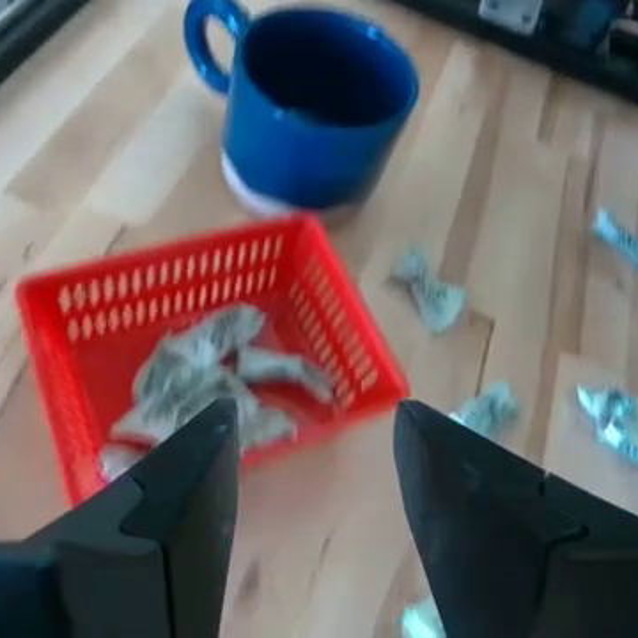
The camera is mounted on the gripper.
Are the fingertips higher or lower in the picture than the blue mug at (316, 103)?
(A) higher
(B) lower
B

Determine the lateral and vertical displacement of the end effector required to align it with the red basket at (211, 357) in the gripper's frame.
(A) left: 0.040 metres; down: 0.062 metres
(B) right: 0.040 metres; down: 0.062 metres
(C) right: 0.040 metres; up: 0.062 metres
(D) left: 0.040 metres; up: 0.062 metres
A

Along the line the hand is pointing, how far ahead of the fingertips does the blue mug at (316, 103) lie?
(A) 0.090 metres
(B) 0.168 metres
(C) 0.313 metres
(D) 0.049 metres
C

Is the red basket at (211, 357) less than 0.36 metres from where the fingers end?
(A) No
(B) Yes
B

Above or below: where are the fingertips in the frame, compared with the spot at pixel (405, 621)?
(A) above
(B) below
A

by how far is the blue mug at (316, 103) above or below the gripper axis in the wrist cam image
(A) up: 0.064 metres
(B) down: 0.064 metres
A

